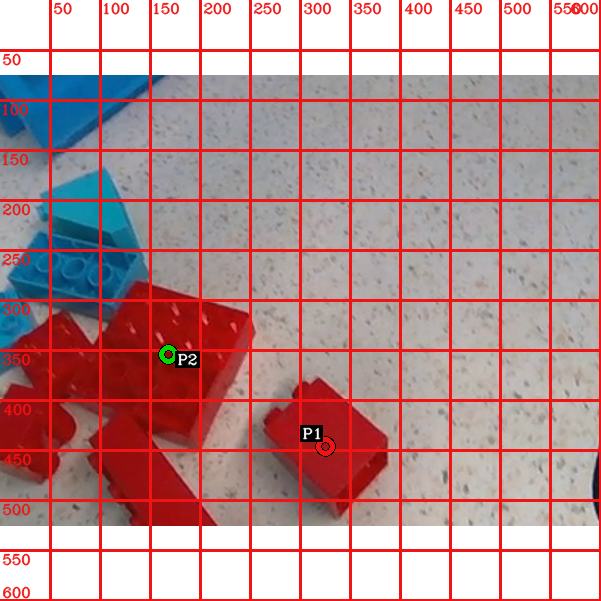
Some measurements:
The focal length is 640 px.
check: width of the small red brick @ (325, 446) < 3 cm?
nope
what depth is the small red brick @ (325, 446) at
about 24.5 cm
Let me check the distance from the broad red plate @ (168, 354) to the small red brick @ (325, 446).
about 8.6 cm
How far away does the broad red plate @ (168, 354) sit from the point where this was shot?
about 28.9 cm
